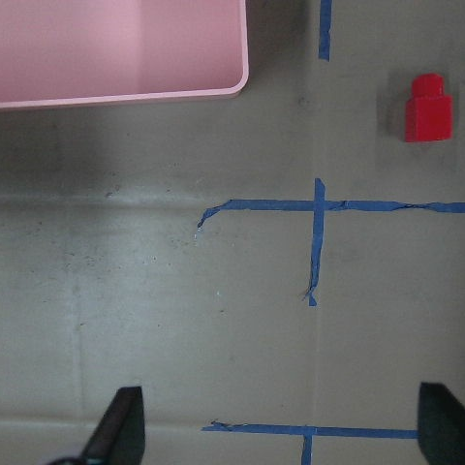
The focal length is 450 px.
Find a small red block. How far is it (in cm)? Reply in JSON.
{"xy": [429, 107], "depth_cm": 38.0}
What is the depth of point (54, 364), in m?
0.472
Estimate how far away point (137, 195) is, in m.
0.436
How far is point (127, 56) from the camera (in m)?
0.411
